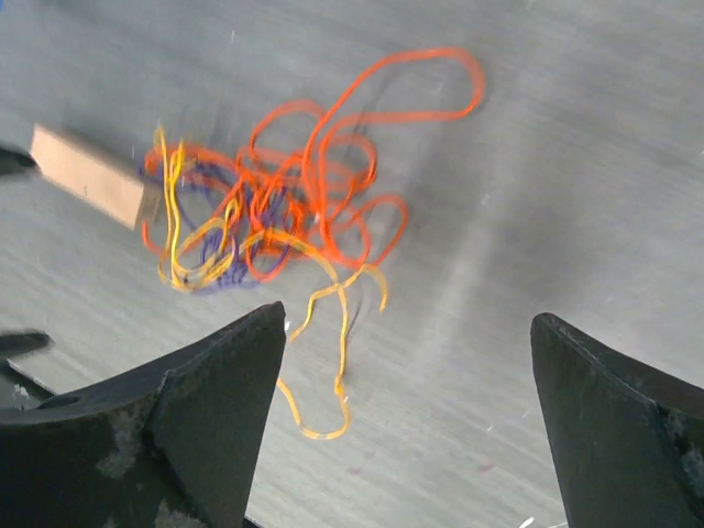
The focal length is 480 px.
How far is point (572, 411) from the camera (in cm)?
11.1
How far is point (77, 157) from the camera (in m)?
0.250
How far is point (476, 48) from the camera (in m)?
0.202
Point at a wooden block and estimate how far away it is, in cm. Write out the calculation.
Position in the image: (96, 178)
Edge pixels: (33, 140), (155, 212)
Size in pixels = √((155 - 33)² + (212 - 140)²) = 142 px
Actual size ≈ 7.7 cm
Distance from the camera = focal length · actual size / size in pixels = 480 · 7.7 / 142 = 26.0 cm
